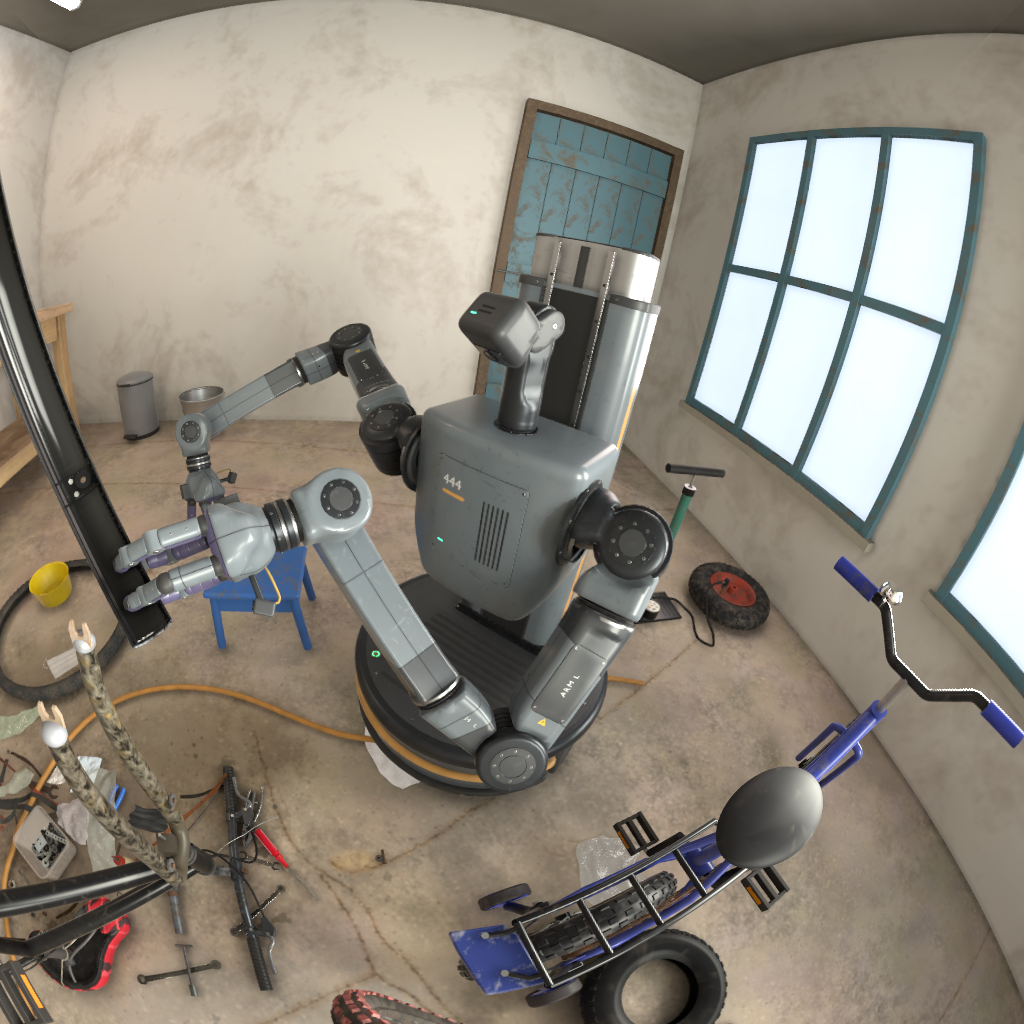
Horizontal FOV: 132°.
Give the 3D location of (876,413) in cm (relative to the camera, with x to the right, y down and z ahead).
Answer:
(133.5, -36.1, 122.1)

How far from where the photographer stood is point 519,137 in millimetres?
1856

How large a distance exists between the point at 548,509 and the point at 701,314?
2199mm

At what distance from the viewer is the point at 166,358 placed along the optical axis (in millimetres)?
2046

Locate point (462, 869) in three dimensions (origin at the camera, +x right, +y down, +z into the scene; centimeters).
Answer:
(-10.6, 76.3, 73.4)

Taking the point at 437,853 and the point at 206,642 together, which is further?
the point at 206,642

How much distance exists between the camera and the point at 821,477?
1494 millimetres

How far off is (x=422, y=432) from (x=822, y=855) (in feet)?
4.823

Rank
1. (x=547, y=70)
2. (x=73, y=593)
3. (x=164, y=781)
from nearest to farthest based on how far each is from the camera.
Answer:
(x=164, y=781) → (x=73, y=593) → (x=547, y=70)

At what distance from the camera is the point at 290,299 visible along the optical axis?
211.3 cm

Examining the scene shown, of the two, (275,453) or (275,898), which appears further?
(275,453)

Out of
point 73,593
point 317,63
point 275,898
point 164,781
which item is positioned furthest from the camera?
point 317,63

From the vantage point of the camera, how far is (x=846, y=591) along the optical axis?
1.362 m

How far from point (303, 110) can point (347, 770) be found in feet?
9.641

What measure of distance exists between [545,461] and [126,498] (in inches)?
81.13

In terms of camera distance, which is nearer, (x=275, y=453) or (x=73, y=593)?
(x=73, y=593)

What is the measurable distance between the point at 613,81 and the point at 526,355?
270.9 cm

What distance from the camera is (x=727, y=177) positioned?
5.911ft

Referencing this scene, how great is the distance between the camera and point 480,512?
65.9 cm

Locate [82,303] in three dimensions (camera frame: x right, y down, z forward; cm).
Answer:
(-270.3, -131.2, 163.8)

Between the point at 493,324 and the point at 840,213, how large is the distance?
1.851 m

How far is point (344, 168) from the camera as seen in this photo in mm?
1781

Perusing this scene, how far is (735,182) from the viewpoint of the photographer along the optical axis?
1754 millimetres
